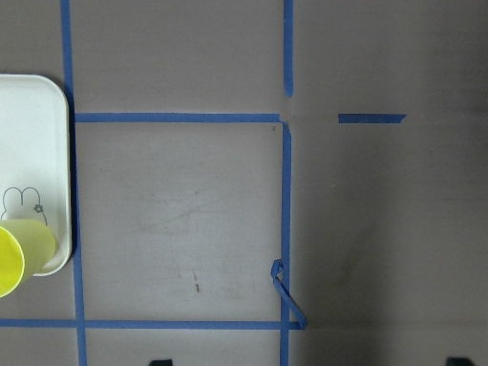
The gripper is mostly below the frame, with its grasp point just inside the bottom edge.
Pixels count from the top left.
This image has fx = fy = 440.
1. How far should the end effector advance along its axis to be level with the IKEA cup?
around 314 millimetres
2. Is the gripper more to the left than the IKEA cup is? True or false?
false
